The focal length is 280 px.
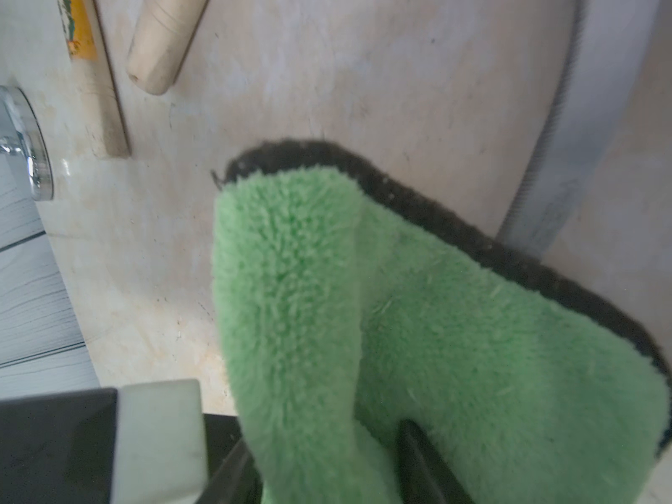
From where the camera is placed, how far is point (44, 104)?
1.136ft

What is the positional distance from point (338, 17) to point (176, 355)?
31.2cm

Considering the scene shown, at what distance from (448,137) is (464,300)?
0.053m

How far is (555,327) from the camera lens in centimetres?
7.5

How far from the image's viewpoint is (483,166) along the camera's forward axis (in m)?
0.094

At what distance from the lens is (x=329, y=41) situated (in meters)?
0.116

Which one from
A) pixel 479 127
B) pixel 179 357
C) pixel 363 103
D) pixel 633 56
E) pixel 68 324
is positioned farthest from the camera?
pixel 68 324

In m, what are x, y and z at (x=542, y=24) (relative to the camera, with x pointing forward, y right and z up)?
(0.079, 0.055, 0.056)

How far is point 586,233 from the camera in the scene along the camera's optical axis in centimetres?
8.3

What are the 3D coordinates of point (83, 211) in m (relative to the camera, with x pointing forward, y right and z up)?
(0.359, -0.319, 0.047)

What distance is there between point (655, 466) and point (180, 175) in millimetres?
271

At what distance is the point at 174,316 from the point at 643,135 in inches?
12.58

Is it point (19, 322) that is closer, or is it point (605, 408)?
point (605, 408)

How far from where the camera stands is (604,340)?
73 mm

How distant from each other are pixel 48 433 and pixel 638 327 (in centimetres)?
15.7

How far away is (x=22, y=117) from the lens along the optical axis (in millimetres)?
380

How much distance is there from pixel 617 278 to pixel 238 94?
17.2cm

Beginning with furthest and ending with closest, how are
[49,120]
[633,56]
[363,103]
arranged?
[49,120]
[363,103]
[633,56]

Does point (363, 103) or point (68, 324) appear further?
point (68, 324)

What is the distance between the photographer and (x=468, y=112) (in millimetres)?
94

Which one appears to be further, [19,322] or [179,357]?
[19,322]

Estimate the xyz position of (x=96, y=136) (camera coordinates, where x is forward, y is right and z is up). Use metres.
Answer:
(0.225, -0.188, 0.084)

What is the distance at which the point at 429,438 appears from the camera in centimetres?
8.2
